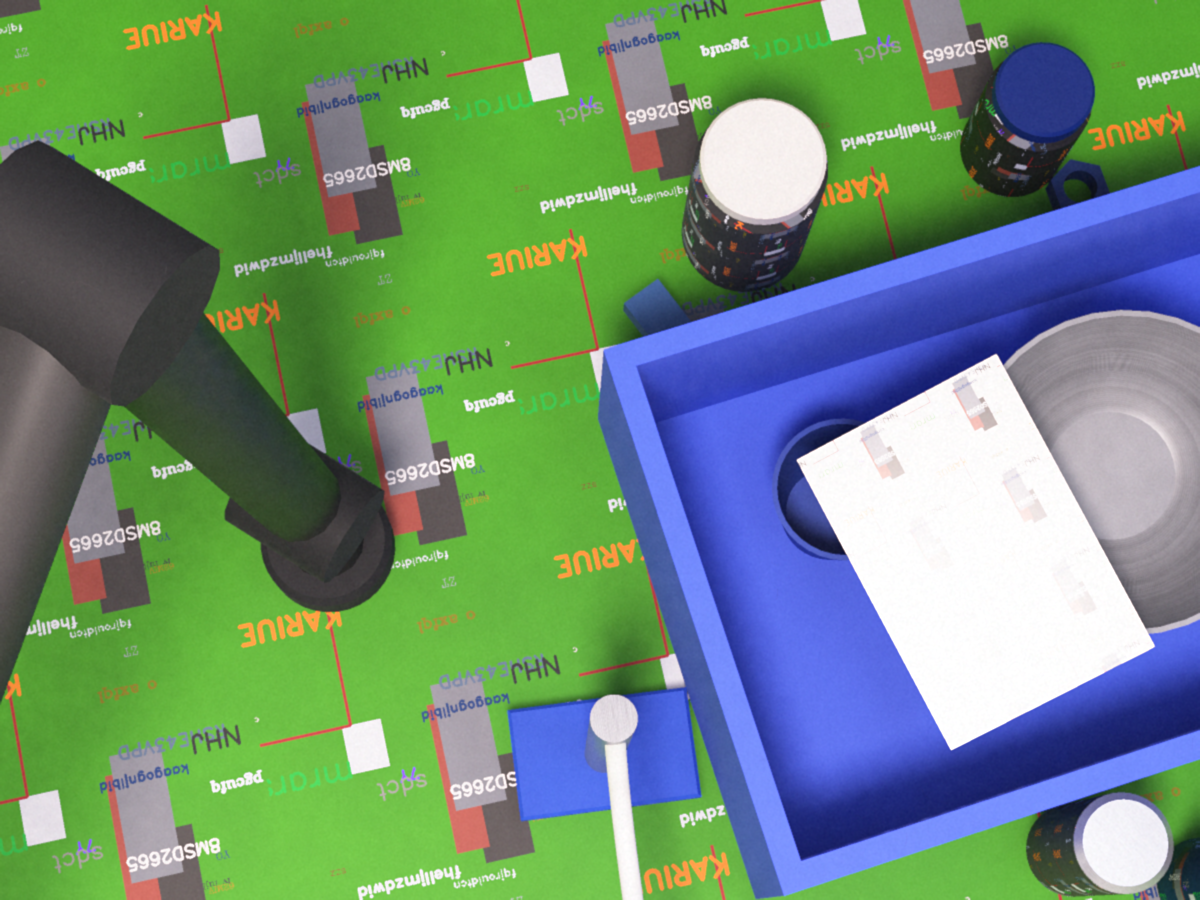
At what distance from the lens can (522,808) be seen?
1320 millimetres

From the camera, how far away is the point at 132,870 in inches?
52.09

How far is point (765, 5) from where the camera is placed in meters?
1.439

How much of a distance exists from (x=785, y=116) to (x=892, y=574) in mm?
261

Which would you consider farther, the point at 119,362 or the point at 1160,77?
the point at 1160,77

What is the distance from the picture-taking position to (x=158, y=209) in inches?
55.28

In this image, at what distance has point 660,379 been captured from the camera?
1266mm

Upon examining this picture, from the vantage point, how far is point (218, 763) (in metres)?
1.336

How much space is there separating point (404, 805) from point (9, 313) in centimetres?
69.3

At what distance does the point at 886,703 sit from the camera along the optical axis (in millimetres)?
1348

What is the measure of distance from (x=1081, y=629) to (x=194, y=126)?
620 millimetres

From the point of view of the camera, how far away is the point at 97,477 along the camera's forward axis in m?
1.370

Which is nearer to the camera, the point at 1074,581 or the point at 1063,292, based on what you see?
the point at 1074,581

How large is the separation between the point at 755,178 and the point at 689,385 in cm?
12.6

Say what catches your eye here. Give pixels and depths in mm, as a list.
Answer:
- jar [753,194]: 1260 mm
- can [1100,846]: 1203 mm

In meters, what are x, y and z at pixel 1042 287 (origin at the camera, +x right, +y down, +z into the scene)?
(0.262, -0.096, 1.355)

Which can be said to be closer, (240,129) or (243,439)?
(243,439)

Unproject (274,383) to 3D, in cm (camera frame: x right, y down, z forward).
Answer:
(-19.7, -4.0, 138.3)
